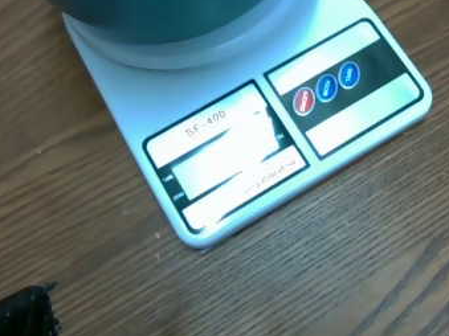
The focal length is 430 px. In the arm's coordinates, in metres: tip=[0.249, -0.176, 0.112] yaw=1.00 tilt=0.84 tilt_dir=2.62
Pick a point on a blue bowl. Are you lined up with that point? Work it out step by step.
Blue bowl: pixel (164, 8)
Where the gripper would land if lowered vertically: (276, 323)
Offset right in the image ≈ -0.042 m
Offset up in the image ≈ 0.116 m
Image right, in the arm's axes = (cos(yaw), sin(yaw)) = (cos(1.00), sin(1.00)) = (0.540, 0.841)
Image up, in the arm's axes = (-sin(yaw), cos(yaw)) = (-0.841, 0.540)
Move = offset right × image right + offset up × image up = -0.042 × (0.540, 0.841) + 0.116 × (-0.841, 0.540) = (-0.120, 0.027) m
Goal = tip + move = (0.249, -0.176) + (-0.120, 0.027) = (0.129, -0.149) m
Length of the move = √((-0.120)² + 0.027²) = 0.123 m
Lined up (within 0.02 m)? 0.123 ≥ 0.02, so no
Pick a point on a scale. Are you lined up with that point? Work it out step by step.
Scale: pixel (253, 105)
Where the gripper would land if lowered vertically: (276, 323)
Offset right in the image ≈ -0.011 m
Offset up in the image ≈ 0.106 m
Image right, in the arm's axes = (cos(yaw), sin(yaw)) = (cos(1.00), sin(1.00)) = (0.540, 0.841)
Image up, in the arm's axes = (-sin(yaw), cos(yaw)) = (-0.841, 0.540)
Move = offset right × image right + offset up × image up = -0.011 × (0.540, 0.841) + 0.106 × (-0.841, 0.540) = (-0.095, 0.048) m
Goal = tip + move = (0.249, -0.176) + (-0.095, 0.048) = (0.154, -0.128) m
Length of the move = √((-0.095)² + 0.048²) = 0.106 m
Lined up (within 0.02 m)? 0.106 ≥ 0.02, so no
